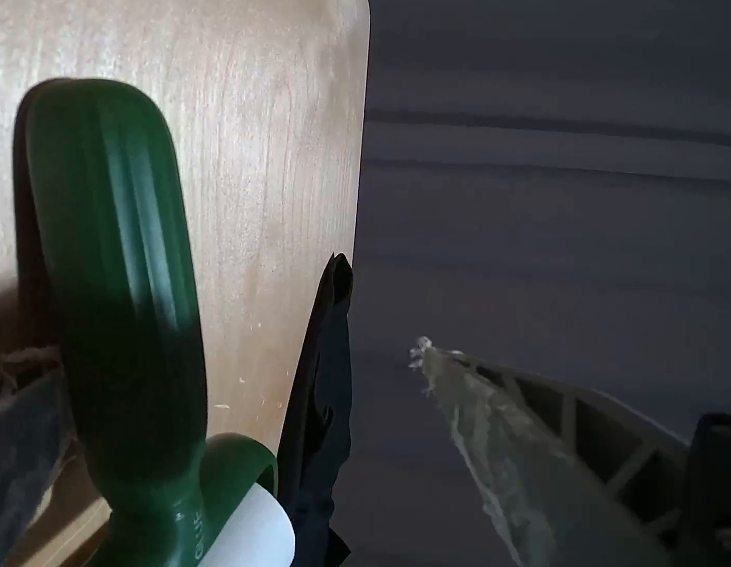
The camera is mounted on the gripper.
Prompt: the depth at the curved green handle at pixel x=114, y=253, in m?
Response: 0.085 meters

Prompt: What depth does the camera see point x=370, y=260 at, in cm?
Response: 103.7 centimeters

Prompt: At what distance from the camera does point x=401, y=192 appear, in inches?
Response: 38.5 inches

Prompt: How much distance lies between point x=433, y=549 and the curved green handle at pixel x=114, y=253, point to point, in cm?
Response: 125.6 centimeters

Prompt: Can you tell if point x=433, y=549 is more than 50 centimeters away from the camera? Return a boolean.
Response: true

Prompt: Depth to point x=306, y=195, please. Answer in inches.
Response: 10.8 inches

